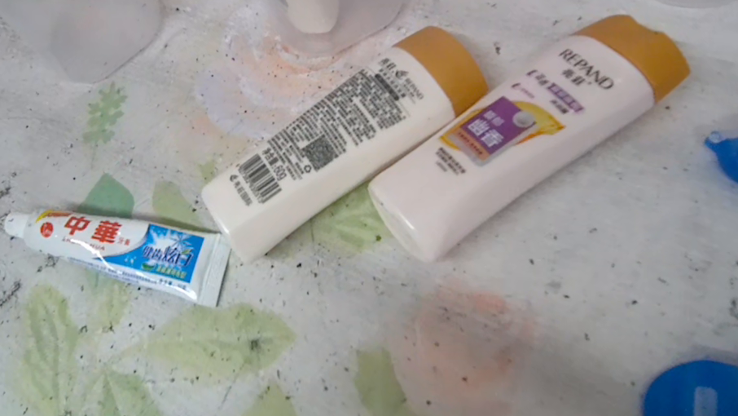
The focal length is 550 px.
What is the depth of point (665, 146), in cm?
20.5
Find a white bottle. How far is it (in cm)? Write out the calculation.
Pixel: (616, 67)
Opposite edges: (389, 227), (663, 34)
Span in pixels = √((663 − 389)² + (227 − 34)²) = 335 px
Real span ≈ 12.0 cm
Distance from the camera = focal length × real span / span in pixels = 550 × 12.0 / 335 = 19.7 cm
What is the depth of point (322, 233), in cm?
22.3
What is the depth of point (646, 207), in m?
0.197
